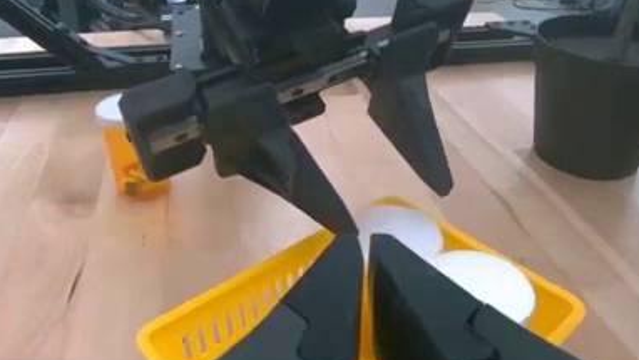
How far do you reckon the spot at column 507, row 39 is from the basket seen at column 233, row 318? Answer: 55.3 cm
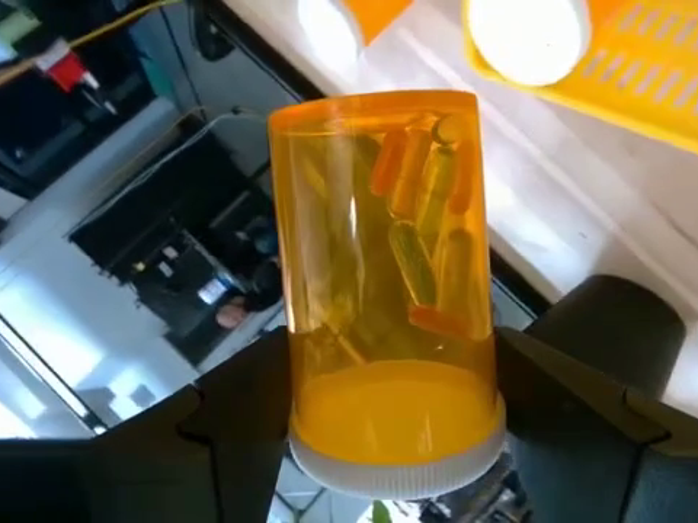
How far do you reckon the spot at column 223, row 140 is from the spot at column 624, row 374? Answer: 379.3 cm
